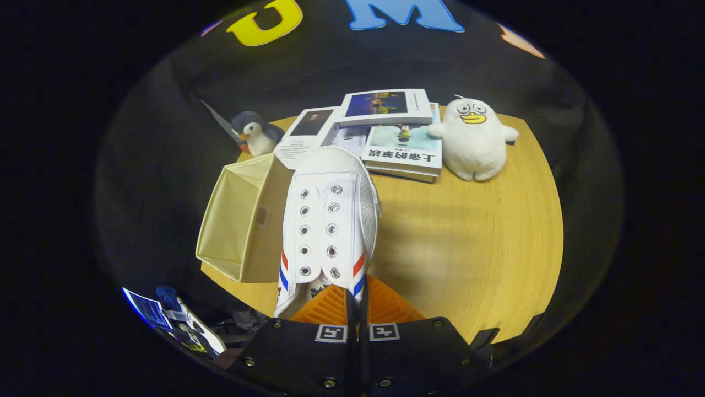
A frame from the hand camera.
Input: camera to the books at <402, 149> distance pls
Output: 0.350 m
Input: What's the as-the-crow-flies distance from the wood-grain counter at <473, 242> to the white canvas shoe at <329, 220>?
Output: 0.318 m
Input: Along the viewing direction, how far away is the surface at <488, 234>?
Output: 0.302 m
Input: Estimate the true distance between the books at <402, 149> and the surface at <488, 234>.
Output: 0.275 m
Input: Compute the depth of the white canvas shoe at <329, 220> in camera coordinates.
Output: 0.127 m
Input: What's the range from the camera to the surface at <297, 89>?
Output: 0.557 m
